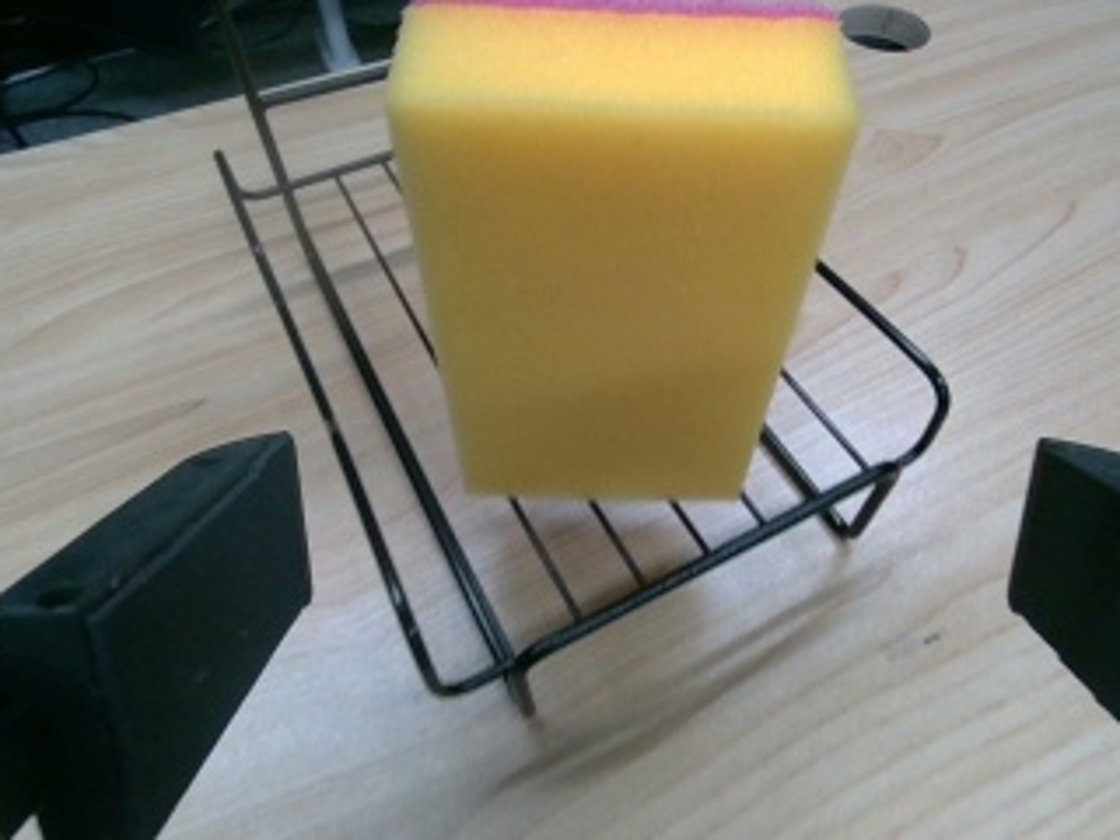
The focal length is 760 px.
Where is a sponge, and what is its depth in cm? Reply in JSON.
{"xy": [624, 131], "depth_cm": 10.9}
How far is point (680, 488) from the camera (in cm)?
18.5
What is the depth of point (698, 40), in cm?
11.5
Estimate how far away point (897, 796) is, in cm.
18.6
